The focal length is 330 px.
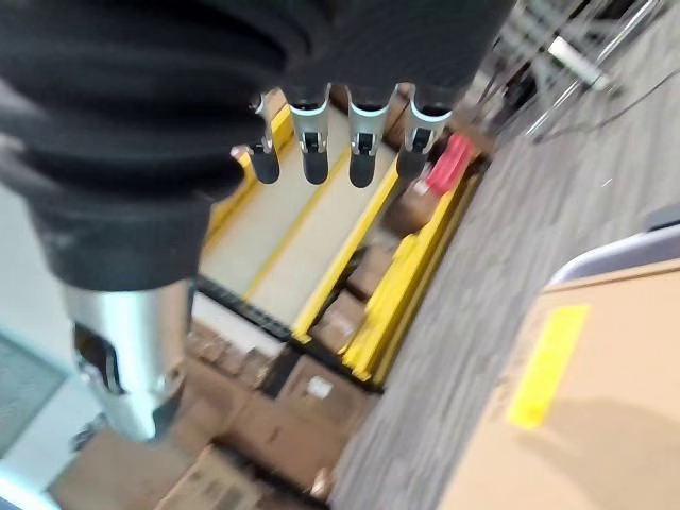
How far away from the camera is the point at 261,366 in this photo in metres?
1.69

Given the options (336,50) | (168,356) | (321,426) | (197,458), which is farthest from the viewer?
(321,426)

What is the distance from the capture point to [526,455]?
25.7cm

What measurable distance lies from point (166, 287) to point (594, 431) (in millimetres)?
282

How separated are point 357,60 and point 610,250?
0.41 meters

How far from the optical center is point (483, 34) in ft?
0.24

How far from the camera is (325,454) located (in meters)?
1.62

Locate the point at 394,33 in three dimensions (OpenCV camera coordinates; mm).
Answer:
(14, -48, 68)

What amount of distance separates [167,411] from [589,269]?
0.42 meters

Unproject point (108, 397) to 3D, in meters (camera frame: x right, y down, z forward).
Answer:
(-0.057, 0.033, 0.089)

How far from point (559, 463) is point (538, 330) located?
123 millimetres

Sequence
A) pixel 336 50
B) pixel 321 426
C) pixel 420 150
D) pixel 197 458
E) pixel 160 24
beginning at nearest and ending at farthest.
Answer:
pixel 160 24, pixel 336 50, pixel 420 150, pixel 197 458, pixel 321 426

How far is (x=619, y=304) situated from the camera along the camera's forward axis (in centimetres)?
25.9

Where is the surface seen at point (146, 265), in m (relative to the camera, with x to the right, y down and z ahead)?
(-0.033, -0.001, 0.063)

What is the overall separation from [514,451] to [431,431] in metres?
1.11

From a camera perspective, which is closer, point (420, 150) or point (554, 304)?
point (420, 150)

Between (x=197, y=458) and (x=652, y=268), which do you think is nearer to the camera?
(x=652, y=268)

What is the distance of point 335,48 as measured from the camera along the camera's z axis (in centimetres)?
6.8

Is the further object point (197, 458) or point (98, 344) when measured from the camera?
point (197, 458)

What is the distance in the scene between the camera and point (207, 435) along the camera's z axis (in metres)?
1.55

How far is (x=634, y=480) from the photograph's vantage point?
18.2 centimetres

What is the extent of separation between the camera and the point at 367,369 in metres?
1.76

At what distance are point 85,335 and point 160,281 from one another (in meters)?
0.03
